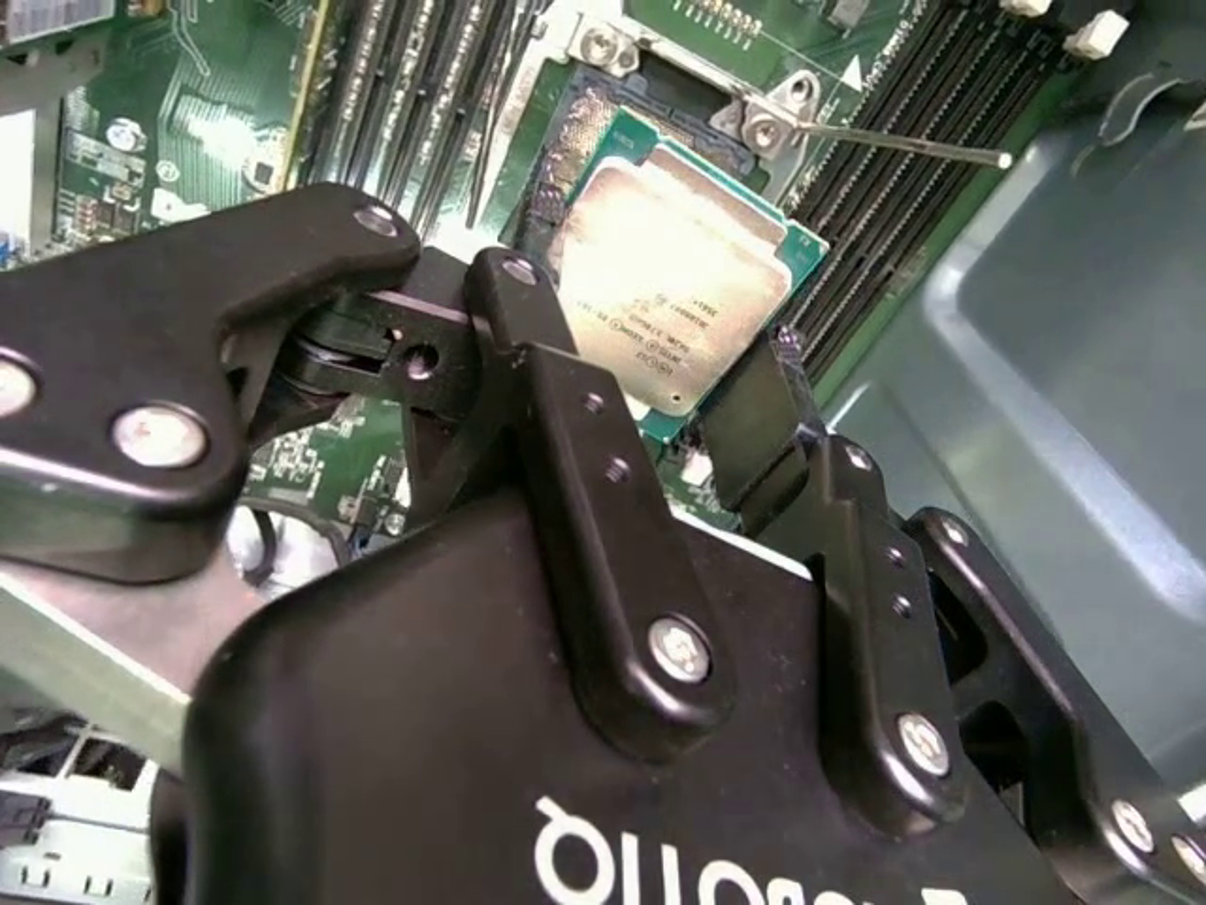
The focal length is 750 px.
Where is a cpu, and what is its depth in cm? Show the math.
Pixel: (679, 281)
Endpoints: (569, 208), (755, 337)
Size in the image = √((755 - 569)² + (337 - 208)²) = 226 px
Physical size ≈ 4.5 cm
Depth = focal length × physical size / size in the image = 750 × 4.5 / 226 = 14.9 cm
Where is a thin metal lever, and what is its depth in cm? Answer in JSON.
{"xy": [903, 142], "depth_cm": 14.7}
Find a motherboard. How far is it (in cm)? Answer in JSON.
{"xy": [189, 114], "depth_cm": 18.4}
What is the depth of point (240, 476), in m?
0.065
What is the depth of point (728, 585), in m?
0.089
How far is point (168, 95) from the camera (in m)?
0.181
